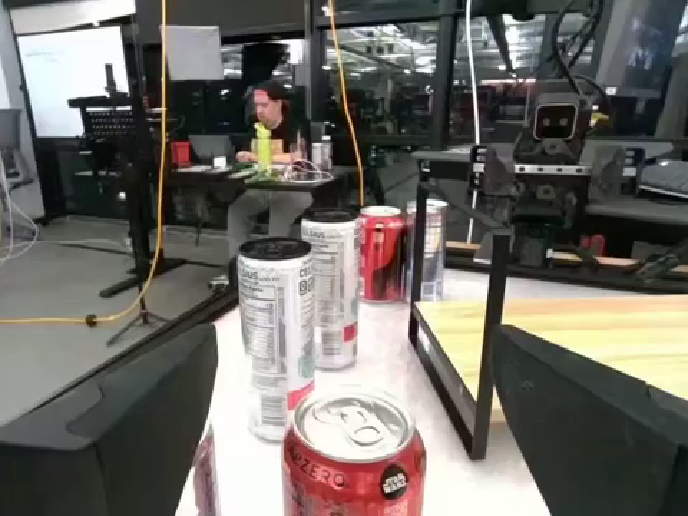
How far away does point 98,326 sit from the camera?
8.141 feet

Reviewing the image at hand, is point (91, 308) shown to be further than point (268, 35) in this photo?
No

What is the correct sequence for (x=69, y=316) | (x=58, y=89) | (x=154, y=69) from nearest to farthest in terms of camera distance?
(x=69, y=316), (x=154, y=69), (x=58, y=89)

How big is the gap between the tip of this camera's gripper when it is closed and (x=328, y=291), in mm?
341

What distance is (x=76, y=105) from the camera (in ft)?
7.84

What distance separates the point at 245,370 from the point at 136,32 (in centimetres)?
408.5

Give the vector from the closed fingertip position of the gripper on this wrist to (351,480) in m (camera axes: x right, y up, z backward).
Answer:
(0.002, -0.078, -0.094)

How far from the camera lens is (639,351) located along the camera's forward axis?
428 mm

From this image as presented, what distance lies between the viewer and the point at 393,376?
47.5 cm

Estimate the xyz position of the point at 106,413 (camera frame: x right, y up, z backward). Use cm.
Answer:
(-3.3, -2.2, -6.2)

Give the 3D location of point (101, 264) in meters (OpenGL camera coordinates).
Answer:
(-1.885, -0.050, -3.443)

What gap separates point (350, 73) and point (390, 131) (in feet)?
1.76

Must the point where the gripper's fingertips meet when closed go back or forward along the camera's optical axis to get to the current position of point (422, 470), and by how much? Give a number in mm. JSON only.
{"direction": "forward", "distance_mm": 114}

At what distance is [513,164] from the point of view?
1.857ft

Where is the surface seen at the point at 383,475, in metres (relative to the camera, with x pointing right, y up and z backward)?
(0.017, -0.097, -0.207)

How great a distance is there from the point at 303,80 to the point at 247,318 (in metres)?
3.52

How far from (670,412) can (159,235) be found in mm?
2560

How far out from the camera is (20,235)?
4084mm

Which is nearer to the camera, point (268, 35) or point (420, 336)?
point (420, 336)

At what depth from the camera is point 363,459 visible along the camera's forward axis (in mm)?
205

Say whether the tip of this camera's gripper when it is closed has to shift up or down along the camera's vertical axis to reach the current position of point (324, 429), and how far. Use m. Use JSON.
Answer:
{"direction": "down", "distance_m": 0.063}

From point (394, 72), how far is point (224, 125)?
1.37 metres

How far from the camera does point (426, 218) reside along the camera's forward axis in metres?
0.49

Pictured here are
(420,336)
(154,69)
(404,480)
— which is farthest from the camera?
(154,69)

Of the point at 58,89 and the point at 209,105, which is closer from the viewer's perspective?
the point at 209,105

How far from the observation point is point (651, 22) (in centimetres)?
101.9

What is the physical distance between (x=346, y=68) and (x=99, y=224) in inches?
113.19
